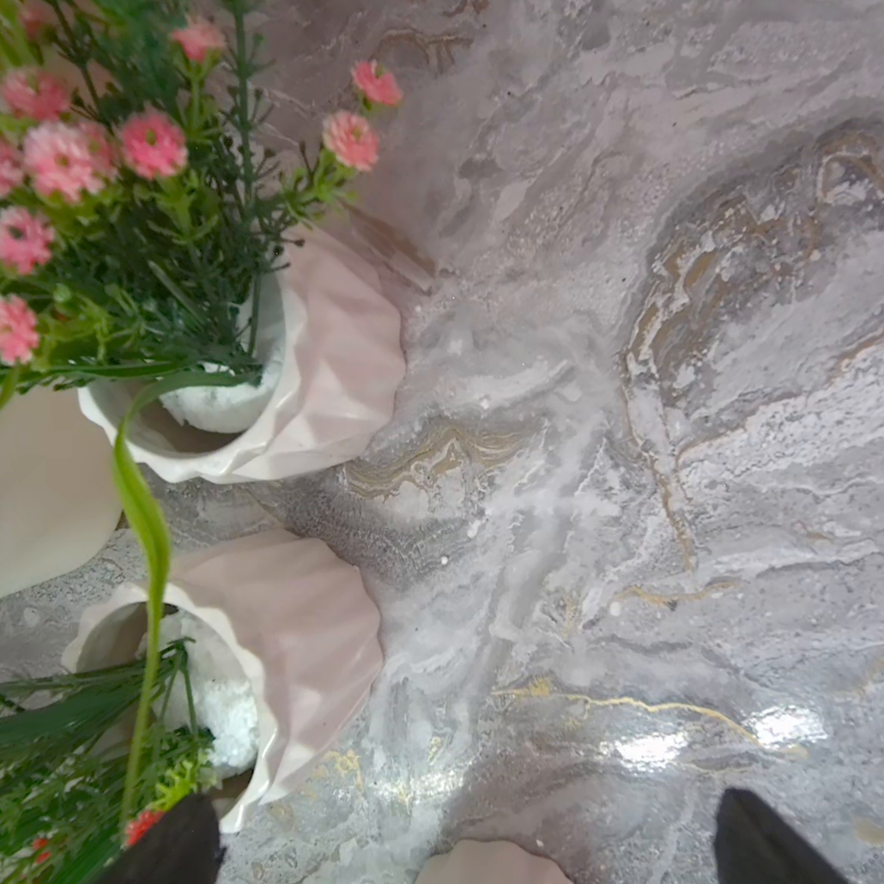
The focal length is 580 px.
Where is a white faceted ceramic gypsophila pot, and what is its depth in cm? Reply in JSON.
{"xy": [329, 316], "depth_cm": 17.5}
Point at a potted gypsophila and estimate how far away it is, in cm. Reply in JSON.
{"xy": [53, 183], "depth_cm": 8.6}
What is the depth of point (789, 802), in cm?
21.8
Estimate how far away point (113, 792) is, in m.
0.170
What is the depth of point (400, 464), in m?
0.244
